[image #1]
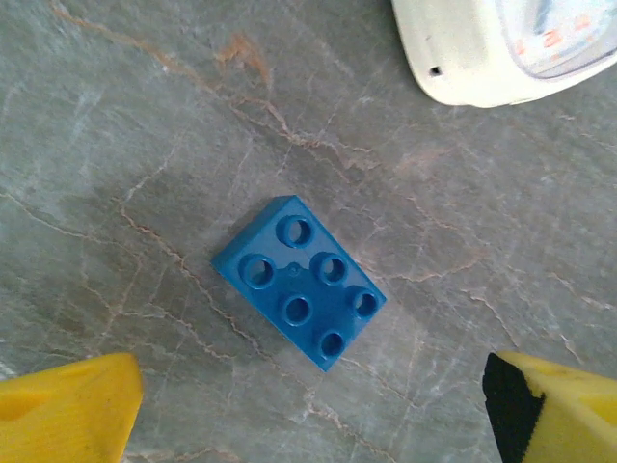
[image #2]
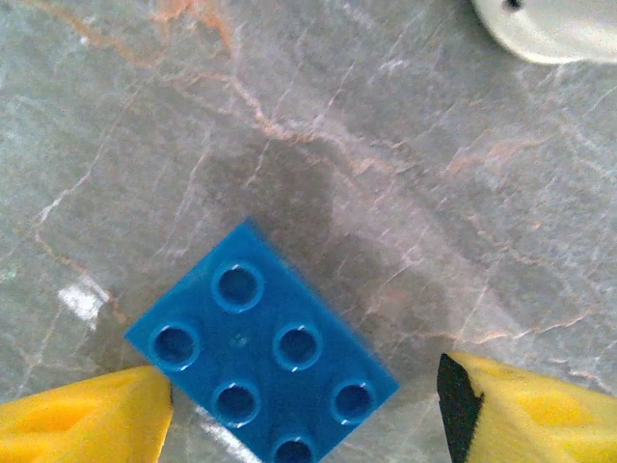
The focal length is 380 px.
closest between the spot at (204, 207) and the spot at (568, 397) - the spot at (568, 397)
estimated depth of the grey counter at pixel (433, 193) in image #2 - 0.094 metres
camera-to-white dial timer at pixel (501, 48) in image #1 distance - 0.111 metres
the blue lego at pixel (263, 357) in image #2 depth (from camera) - 0.073 metres
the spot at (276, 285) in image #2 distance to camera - 0.072 metres
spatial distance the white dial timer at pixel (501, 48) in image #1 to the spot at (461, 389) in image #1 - 0.136 metres
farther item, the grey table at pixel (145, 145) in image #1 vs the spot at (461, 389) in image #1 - the spot at (461, 389) in image #1
